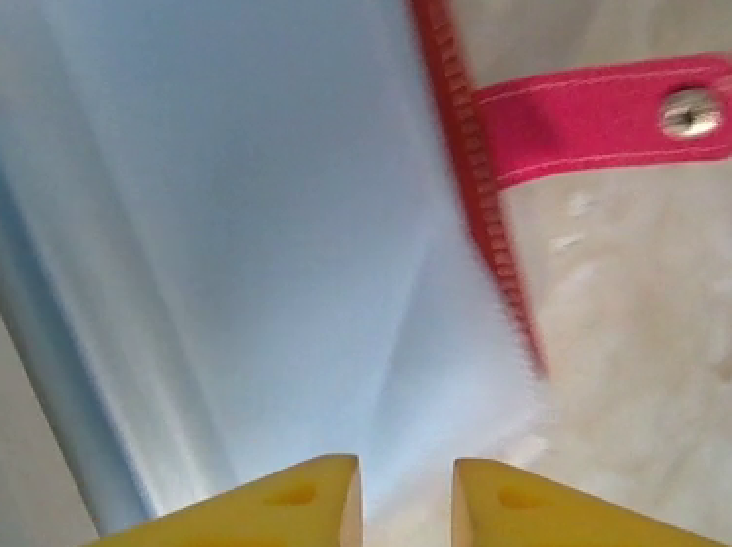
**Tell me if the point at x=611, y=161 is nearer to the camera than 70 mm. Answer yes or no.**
No.

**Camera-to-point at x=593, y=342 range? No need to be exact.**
Approximately 185 mm.

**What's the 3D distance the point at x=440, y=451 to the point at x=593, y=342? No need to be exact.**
Approximately 63 mm.

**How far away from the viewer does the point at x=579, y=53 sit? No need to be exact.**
Approximately 175 mm.

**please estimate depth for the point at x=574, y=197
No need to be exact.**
Approximately 176 mm.

